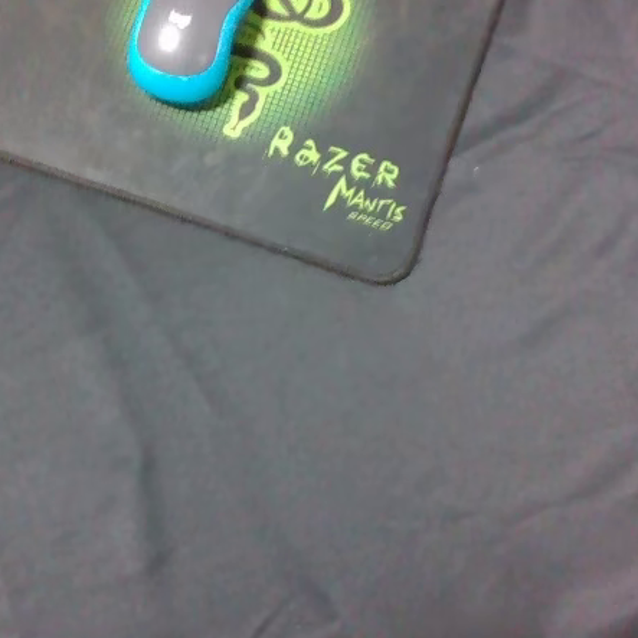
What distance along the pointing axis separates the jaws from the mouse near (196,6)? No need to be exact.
37cm

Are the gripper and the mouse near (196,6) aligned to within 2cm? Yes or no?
no

